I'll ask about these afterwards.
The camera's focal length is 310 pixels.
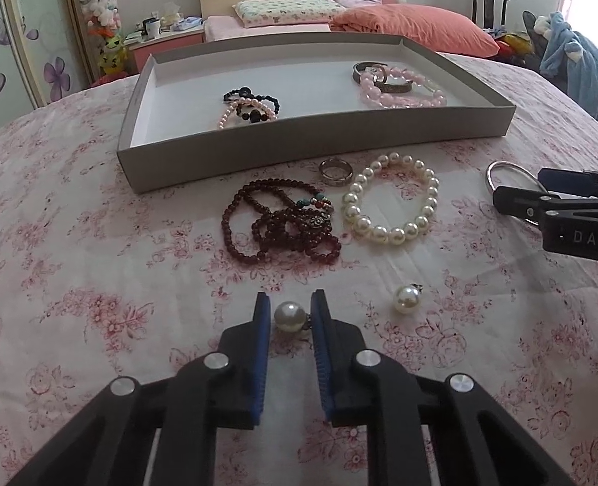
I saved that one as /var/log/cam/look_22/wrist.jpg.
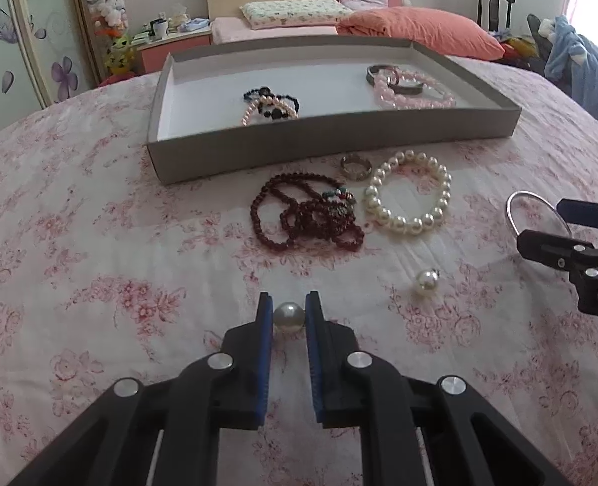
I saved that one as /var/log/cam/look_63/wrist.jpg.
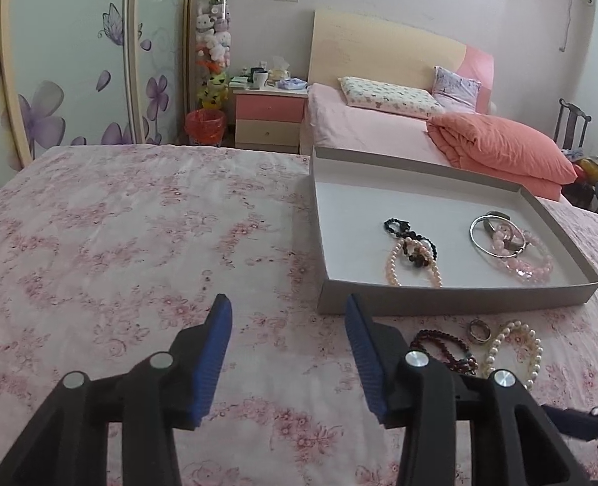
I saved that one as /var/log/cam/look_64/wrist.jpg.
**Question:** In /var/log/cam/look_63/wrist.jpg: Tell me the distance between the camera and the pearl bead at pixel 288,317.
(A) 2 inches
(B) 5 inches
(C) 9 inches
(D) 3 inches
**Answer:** B

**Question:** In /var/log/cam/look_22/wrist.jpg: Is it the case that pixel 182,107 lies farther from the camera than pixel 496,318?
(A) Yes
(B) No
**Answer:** A

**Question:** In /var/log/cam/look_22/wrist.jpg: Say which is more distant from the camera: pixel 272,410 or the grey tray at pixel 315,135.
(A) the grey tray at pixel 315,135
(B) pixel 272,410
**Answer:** A

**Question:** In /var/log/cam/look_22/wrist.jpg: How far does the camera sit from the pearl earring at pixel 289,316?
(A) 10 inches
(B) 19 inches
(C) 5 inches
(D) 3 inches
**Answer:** C

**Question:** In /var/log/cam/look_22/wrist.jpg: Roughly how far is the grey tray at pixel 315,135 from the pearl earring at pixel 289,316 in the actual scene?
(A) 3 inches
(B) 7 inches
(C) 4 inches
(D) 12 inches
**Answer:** C

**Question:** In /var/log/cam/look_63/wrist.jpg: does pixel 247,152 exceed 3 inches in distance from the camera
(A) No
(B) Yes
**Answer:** B

